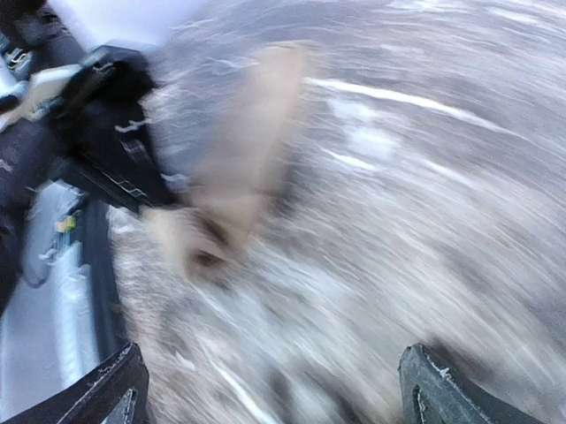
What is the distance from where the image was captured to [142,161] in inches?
6.96

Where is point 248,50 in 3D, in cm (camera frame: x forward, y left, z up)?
(26.2, 2.5, 15.5)

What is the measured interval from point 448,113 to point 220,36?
285 millimetres

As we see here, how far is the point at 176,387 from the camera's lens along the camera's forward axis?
145 millimetres

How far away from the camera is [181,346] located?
156mm

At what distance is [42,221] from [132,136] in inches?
14.04

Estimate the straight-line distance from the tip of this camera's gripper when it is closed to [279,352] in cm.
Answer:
3.7

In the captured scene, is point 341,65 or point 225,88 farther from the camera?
point 225,88

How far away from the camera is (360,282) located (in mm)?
124

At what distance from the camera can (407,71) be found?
6.24 inches

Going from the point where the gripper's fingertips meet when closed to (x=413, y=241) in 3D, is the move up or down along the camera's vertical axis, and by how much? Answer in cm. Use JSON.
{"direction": "up", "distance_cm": 3.9}

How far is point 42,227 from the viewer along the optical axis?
0.373 m

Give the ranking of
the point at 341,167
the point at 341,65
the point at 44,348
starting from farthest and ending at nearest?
the point at 44,348 → the point at 341,65 → the point at 341,167

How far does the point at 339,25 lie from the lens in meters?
0.212

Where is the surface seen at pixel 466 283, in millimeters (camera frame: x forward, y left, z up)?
(101, -76, -28)

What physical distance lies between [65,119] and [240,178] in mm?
115

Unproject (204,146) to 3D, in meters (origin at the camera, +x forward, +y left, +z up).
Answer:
(0.225, 0.054, 0.051)

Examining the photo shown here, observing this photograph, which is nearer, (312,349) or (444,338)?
(444,338)

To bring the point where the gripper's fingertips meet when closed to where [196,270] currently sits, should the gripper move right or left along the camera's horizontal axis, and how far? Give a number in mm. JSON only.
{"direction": "left", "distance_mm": 46}

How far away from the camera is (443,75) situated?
14.5 centimetres

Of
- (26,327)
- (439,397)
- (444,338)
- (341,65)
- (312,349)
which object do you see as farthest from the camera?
(26,327)

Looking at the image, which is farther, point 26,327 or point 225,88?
point 26,327

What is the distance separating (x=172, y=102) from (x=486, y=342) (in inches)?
12.84

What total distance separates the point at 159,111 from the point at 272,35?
14.5cm

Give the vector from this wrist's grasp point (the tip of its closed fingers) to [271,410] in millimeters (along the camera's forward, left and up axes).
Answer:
(23, 2, -37)

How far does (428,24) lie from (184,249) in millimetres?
224

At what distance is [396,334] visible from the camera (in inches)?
4.22
